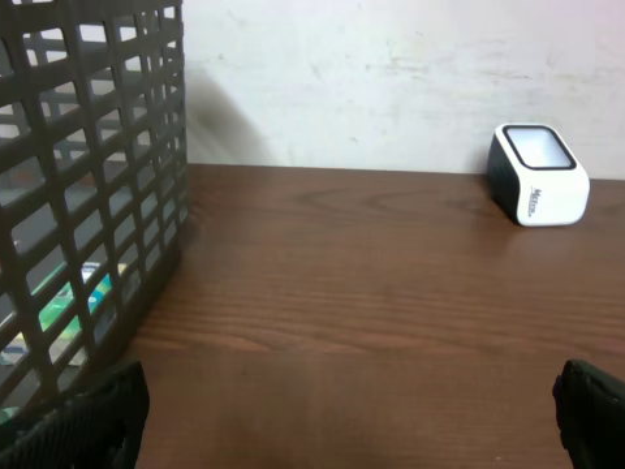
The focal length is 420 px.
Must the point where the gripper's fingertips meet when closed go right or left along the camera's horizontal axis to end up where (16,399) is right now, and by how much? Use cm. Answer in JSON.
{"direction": "left", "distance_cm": 13.7}

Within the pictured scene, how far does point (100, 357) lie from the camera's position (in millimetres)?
272

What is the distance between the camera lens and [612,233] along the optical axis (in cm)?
46.3

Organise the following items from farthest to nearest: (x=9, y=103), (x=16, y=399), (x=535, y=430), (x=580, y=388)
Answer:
(x=535, y=430) → (x=16, y=399) → (x=9, y=103) → (x=580, y=388)

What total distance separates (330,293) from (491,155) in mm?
310

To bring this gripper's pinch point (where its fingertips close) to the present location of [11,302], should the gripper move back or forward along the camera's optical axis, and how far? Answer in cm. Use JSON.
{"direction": "forward", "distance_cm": 8.8}

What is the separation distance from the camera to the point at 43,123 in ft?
0.62

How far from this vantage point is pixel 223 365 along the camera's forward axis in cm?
30.4

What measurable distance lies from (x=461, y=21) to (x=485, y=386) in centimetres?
43.8

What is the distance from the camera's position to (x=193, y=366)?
0.995 ft

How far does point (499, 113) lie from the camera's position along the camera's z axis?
56.4 cm

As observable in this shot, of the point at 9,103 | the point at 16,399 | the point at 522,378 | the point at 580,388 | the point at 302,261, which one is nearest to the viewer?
the point at 580,388

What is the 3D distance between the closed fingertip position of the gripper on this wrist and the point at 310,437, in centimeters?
18.4

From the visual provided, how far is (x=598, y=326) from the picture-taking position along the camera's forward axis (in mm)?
335

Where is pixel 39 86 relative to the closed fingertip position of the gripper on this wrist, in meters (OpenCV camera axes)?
(-0.121, -0.096, 0.091)

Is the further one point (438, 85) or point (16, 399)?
point (438, 85)

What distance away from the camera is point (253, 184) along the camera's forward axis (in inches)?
21.78

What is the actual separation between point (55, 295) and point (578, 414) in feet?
0.72

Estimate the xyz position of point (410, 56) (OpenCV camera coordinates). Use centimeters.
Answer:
(12.7, -22.9, 53.5)

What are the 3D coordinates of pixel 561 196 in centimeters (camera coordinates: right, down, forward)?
(28.6, -4.4, 46.0)

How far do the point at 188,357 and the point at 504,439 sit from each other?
0.719 feet

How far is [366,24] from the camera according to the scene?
519 millimetres

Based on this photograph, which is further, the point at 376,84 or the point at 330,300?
the point at 376,84

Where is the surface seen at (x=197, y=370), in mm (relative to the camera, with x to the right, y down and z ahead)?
(-79, 95, 301)

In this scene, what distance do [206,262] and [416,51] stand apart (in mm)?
369

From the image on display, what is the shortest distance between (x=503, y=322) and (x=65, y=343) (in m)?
0.31

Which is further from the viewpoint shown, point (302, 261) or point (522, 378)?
point (302, 261)
